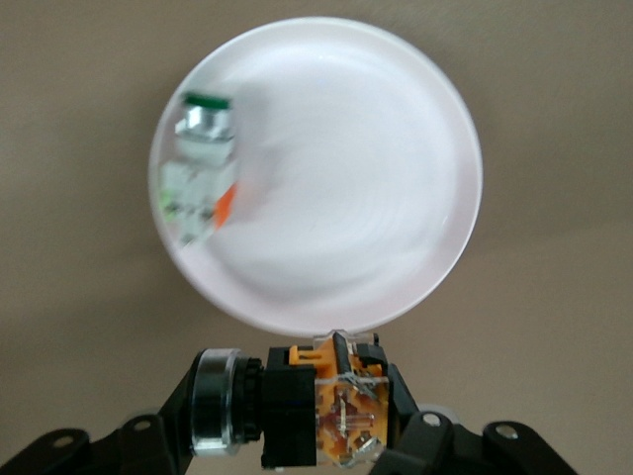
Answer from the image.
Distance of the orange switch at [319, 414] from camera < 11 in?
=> Yes
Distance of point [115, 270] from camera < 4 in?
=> No
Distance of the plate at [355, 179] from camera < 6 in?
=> No
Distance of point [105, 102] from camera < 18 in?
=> Yes
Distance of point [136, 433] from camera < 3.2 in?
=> No
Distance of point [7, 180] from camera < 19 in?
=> Yes
